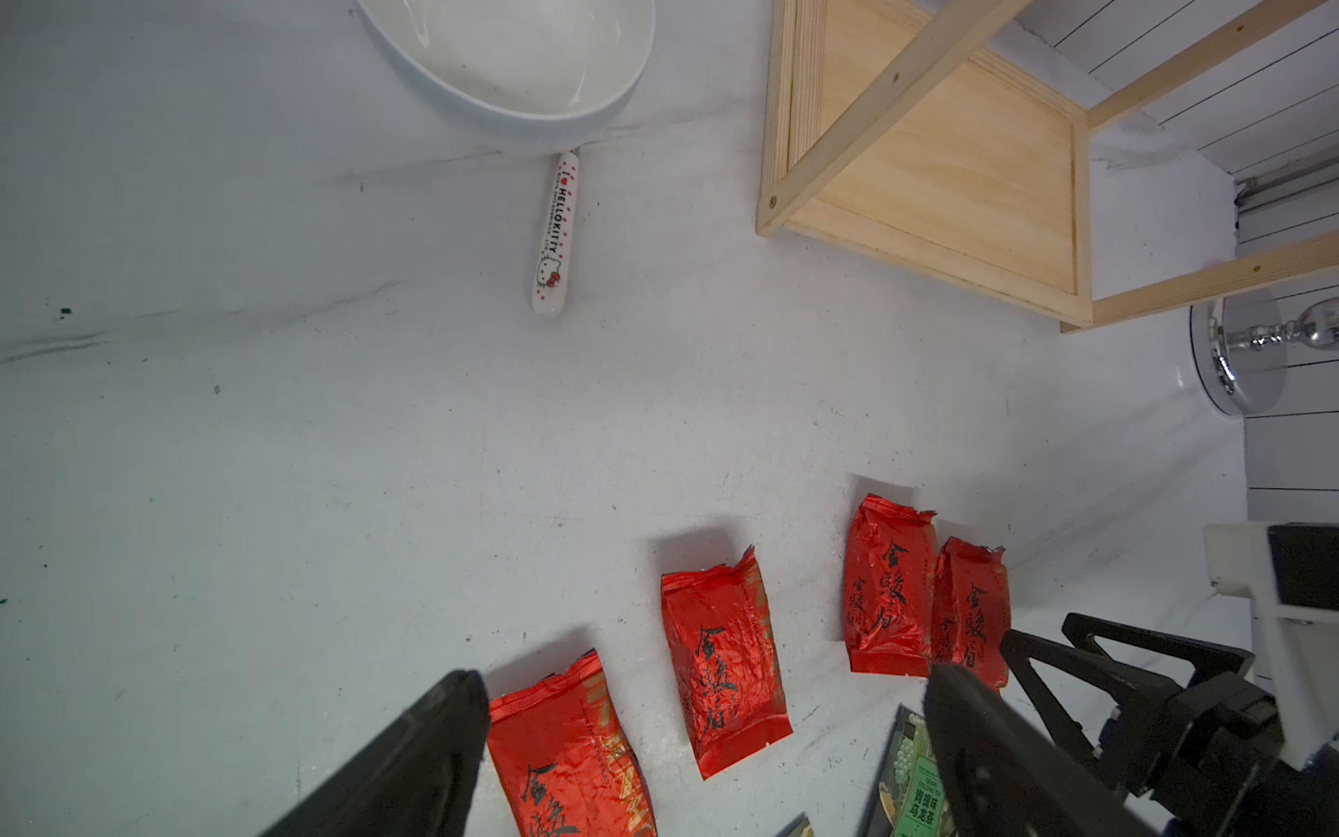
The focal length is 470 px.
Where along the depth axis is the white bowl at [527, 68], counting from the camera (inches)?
9.6in

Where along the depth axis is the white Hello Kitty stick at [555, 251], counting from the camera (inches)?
9.3in

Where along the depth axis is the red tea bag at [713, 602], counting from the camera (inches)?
9.3in

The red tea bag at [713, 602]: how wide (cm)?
5.2cm

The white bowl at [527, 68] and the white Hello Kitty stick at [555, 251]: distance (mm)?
94mm

